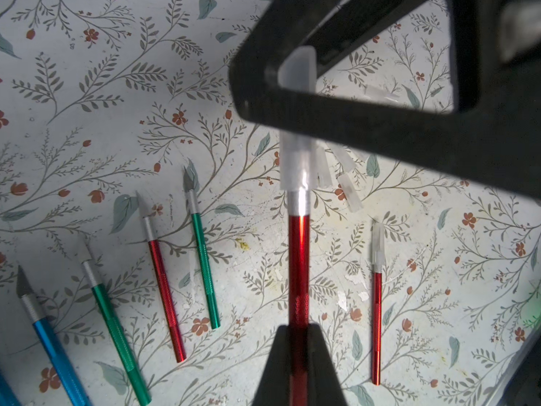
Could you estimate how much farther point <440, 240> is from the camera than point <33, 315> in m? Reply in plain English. About 0.061 meters further away.
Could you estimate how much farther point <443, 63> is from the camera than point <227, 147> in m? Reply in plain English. About 0.062 meters further away.
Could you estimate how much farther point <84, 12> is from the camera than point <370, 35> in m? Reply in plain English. About 0.186 meters further away.
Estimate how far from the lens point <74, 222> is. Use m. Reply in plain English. It's roughly 0.221 meters from the lens.
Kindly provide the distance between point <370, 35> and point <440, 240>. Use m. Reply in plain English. That's roughly 0.264 meters.
